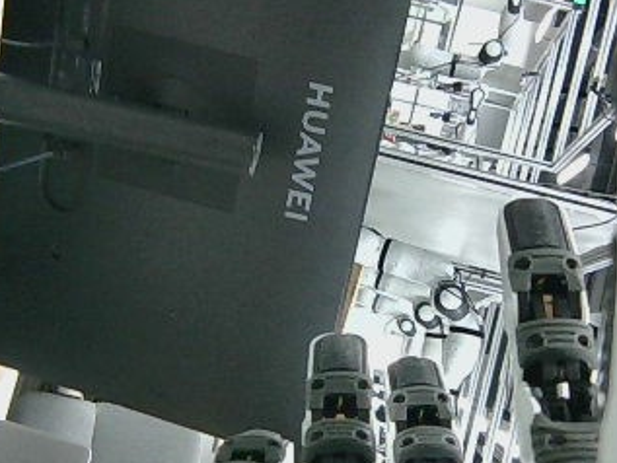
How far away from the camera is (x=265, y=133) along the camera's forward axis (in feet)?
2.403

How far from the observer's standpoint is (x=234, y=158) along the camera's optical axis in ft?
2.304

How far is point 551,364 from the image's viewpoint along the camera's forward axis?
185 millimetres

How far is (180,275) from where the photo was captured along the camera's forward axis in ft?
2.622

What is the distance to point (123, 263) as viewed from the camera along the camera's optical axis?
2.657 ft

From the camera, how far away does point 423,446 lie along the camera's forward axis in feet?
0.785

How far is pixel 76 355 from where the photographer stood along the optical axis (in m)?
0.869

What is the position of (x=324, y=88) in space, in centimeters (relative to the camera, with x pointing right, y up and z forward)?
(1.3, 11.1, 71.1)

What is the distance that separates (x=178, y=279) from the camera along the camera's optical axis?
31.56 inches

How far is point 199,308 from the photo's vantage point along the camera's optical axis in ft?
2.651

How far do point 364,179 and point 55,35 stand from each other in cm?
27.1

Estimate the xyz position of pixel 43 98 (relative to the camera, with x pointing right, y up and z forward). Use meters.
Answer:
(-0.196, 0.099, 0.691)

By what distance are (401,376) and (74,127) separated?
493 mm

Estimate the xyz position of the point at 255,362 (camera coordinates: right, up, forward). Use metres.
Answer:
(-0.047, -0.119, 0.816)

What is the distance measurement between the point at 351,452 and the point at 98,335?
660 millimetres
